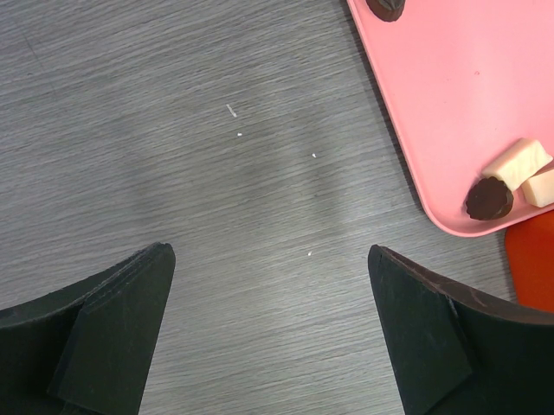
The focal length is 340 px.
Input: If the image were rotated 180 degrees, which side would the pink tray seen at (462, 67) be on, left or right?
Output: Left
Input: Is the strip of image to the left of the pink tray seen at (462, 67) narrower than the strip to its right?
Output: No
